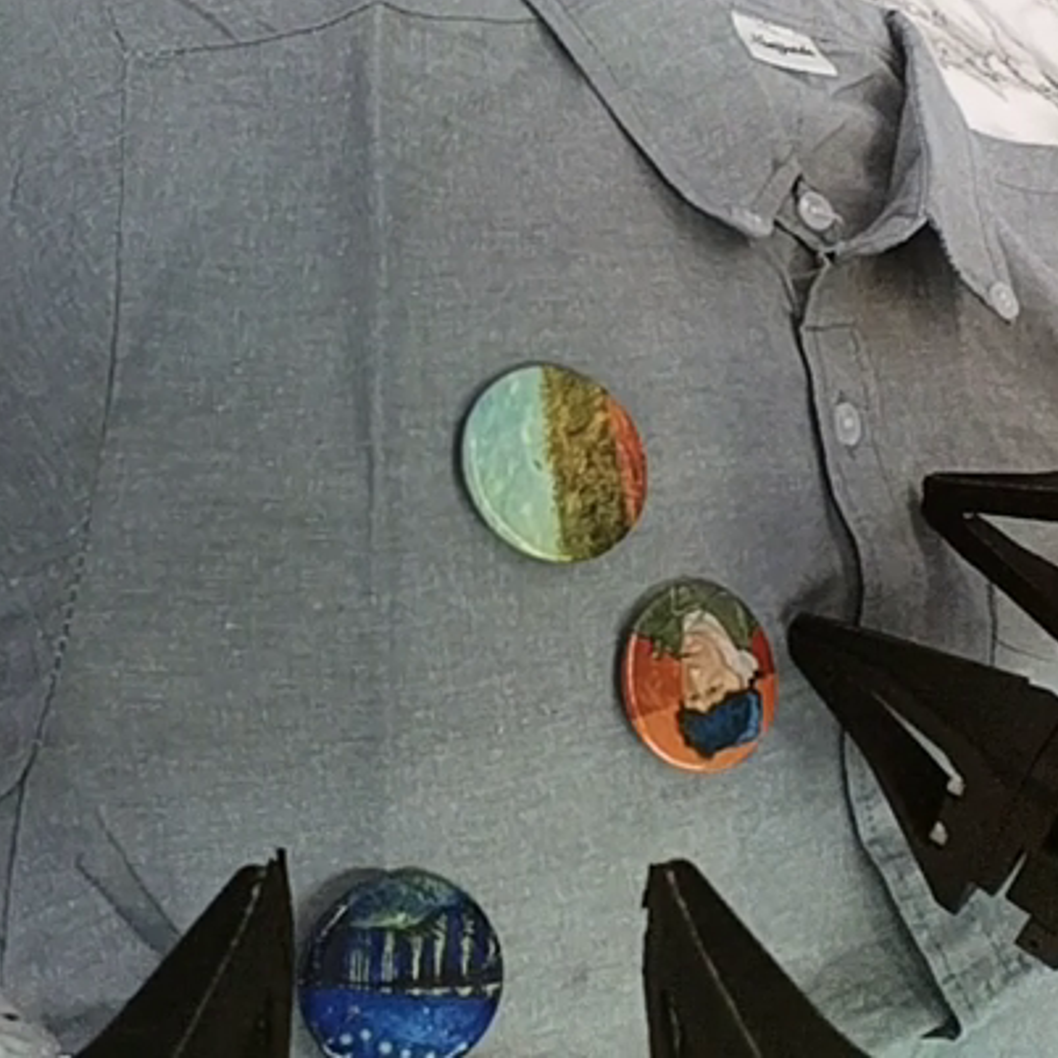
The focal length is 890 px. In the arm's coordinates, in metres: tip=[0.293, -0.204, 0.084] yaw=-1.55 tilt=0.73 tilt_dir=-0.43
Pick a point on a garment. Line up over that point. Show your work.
Garment: pixel (53, 577)
Spot straight below the gripper: (326, 798)
Error right in the picture ~ -0.052 m
Error up in the picture ~ 0.041 m
Picture right, in the arm's axes = (cos(yaw), sin(yaw)) = (cos(-1.55), sin(-1.55)) = (0.021, -1.000)
Picture up, in the arm's axes = (-sin(yaw), cos(yaw)) = (1.000, 0.021)
Move = error right * picture right + error up * picture up = -0.052 * (0.021, -1.000) + 0.041 * (1.000, 0.021) = (0.040, 0.053) m
Goal = tip + move = (0.293, -0.204) + (0.040, 0.053) = (0.333, -0.151) m
Distance to move = sqrt(0.040**2 + 0.053**2) = 0.066 m
Lined up before moving (within 0.02 m)? 0.066 >= 0.02, so no
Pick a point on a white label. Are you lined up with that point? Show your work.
White label: pixel (772, 43)
Spot straight below the gripper: (326, 798)
Error right in the picture ~ 0.139 m
Error up in the picture ~ 0.212 m
Picture right, in the arm's axes = (cos(yaw), sin(yaw)) = (cos(-1.55), sin(-1.55)) = (0.021, -1.000)
Picture up, in the arm's axes = (-sin(yaw), cos(yaw)) = (1.000, 0.021)
Move = error right * picture right + error up * picture up = 0.139 * (0.021, -1.000) + 0.212 * (1.000, 0.021) = (0.215, -0.135) m
Goal = tip + move = (0.293, -0.204) + (0.215, -0.135) = (0.508, -0.339) m
Distance to move = sqrt(0.215**2 + (-0.135)**2) = 0.254 m
Lined up (within 0.02 m)? 0.254 >= 0.02, so no
